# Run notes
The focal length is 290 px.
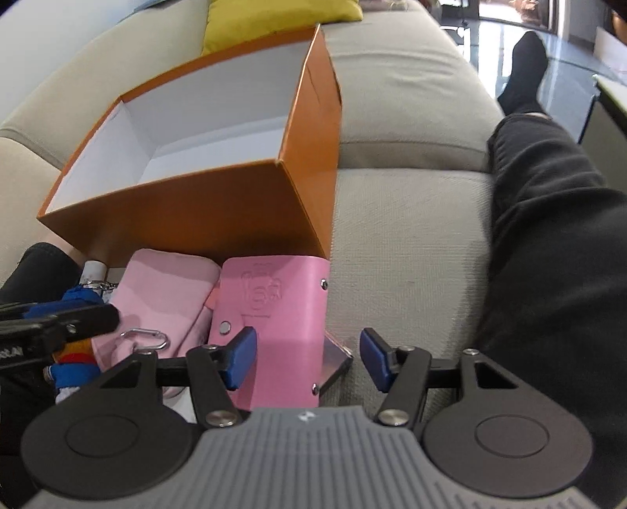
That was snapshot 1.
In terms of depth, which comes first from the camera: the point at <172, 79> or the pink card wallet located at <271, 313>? The closer one is the pink card wallet located at <271, 313>.
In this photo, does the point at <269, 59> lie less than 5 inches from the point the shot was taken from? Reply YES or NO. NO
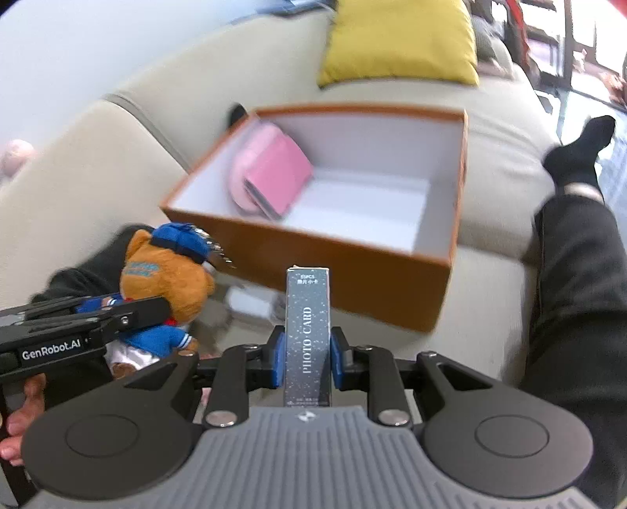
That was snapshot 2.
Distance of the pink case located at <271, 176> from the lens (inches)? Its depth is about 13.9 inches.
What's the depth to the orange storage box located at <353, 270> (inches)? Around 8.5 inches.
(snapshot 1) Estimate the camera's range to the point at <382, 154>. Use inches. Roughly 11.5 inches from the viewpoint.
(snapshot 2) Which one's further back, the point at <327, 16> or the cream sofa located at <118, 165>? The more distant is the point at <327, 16>.
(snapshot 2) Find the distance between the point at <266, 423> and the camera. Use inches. That's 2.2 inches.
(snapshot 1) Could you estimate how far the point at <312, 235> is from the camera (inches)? I'd estimate 7.3 inches.
